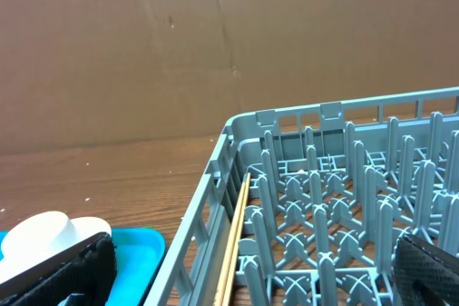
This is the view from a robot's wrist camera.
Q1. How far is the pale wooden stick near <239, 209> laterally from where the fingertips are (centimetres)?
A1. Left: 1.8 centimetres.

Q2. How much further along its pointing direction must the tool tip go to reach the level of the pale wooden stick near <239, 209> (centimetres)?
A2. 21.4 centimetres.

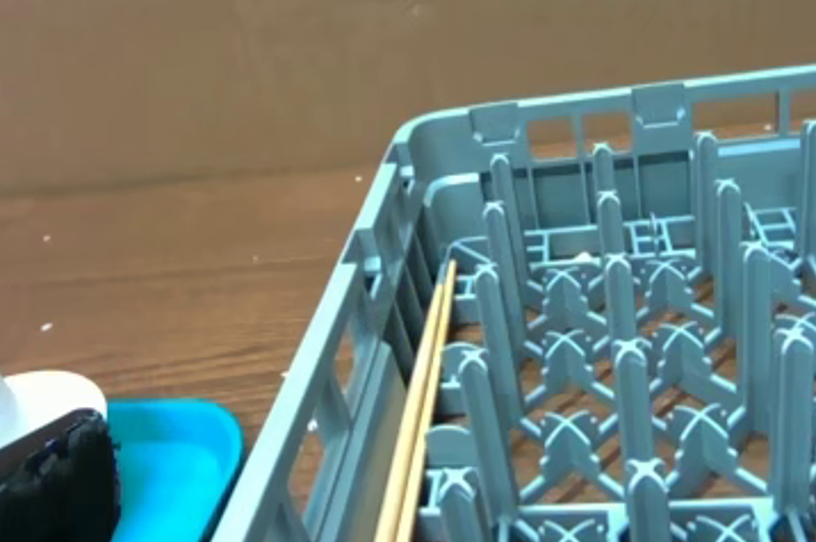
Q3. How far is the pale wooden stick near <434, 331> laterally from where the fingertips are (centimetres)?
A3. Left: 1.7 centimetres.

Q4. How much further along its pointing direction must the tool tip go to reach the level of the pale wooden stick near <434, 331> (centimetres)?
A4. 23.3 centimetres.

